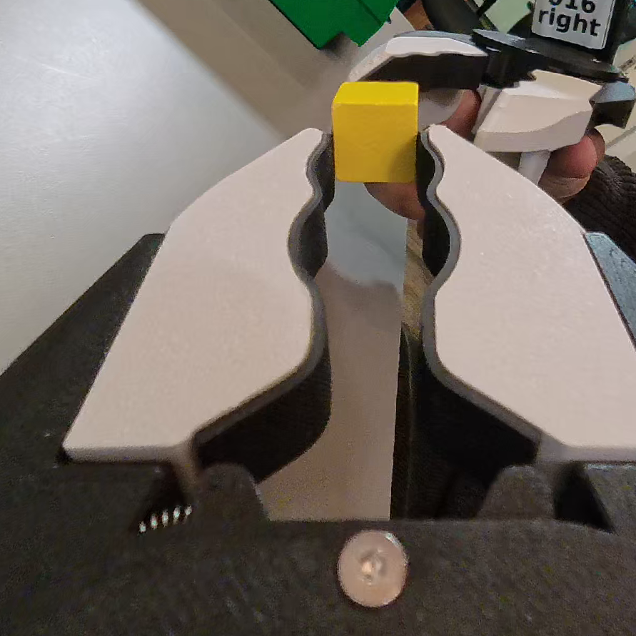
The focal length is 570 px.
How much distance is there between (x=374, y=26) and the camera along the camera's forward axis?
1.221 ft

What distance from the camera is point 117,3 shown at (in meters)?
0.255

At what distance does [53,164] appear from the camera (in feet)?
0.636

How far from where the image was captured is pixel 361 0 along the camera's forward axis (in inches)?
14.21

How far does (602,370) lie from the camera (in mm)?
71

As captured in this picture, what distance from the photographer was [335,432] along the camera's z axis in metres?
0.233

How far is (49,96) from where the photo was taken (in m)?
0.204

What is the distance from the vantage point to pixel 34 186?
7.31 inches

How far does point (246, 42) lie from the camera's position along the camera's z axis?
326 millimetres
